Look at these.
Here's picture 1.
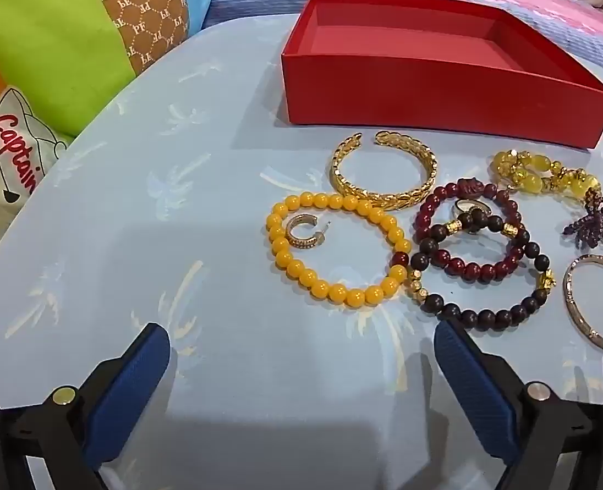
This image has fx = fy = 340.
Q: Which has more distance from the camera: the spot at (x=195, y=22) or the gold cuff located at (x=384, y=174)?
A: The spot at (x=195, y=22)
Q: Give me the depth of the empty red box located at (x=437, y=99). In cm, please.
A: 18.0 centimeters
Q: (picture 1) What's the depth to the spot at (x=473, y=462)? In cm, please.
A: 9.1 centimeters
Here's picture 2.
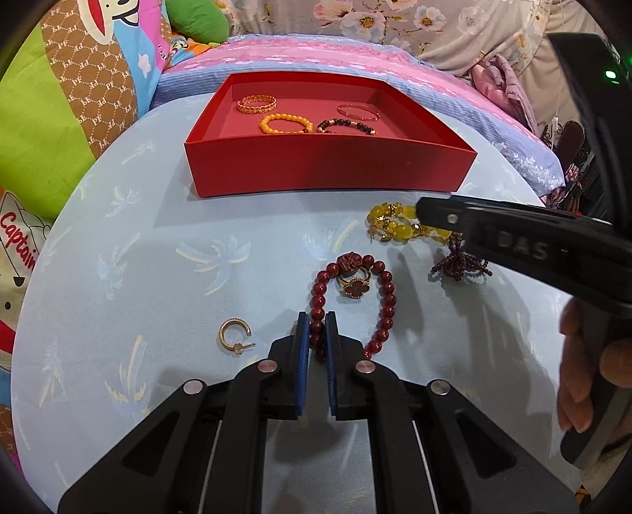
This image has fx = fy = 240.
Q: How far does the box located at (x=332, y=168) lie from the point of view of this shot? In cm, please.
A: 16.9 centimeters
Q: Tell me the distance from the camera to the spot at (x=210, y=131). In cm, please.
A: 19.0 centimeters
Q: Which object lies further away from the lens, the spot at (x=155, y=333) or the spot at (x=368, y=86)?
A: The spot at (x=368, y=86)
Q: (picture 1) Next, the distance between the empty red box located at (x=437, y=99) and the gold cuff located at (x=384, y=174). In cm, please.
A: 6.1 centimeters
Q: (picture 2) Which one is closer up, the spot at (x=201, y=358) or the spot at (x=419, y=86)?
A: The spot at (x=201, y=358)
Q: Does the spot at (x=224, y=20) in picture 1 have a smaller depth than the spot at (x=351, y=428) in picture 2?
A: No
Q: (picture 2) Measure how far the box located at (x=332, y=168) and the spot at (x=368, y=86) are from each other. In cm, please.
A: 26.2 centimeters
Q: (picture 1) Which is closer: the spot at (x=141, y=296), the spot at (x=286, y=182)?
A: The spot at (x=141, y=296)
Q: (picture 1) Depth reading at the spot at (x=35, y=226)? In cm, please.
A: 17.5 centimeters
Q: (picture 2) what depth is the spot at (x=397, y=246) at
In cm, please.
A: 16.5 centimeters
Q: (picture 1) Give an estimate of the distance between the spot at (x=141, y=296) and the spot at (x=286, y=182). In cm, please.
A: 9.6 centimeters
